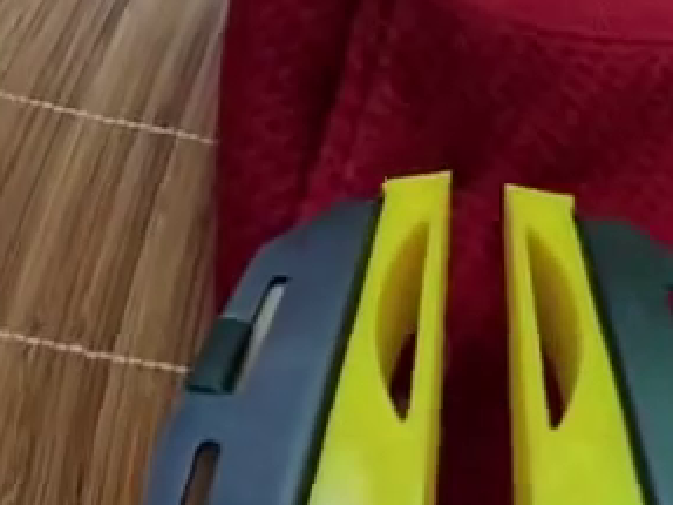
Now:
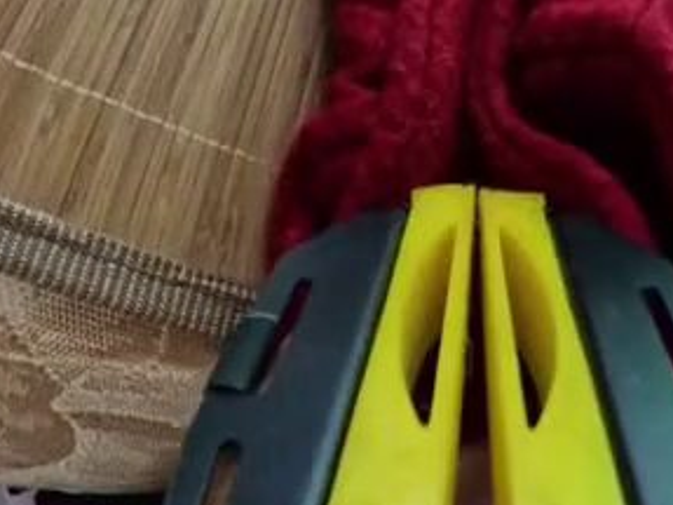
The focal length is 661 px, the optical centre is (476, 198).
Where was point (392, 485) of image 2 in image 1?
moved
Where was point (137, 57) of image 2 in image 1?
out of view
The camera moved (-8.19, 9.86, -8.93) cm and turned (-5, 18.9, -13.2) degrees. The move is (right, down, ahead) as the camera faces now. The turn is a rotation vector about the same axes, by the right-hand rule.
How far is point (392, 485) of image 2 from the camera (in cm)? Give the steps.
Same point in image 1: it moved, so can't triangulate
Depth by eye ≈ 7.2 cm
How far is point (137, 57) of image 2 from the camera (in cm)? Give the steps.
Same point in image 1: out of view, so can't triangulate
Depth by eye ≈ 19.1 cm
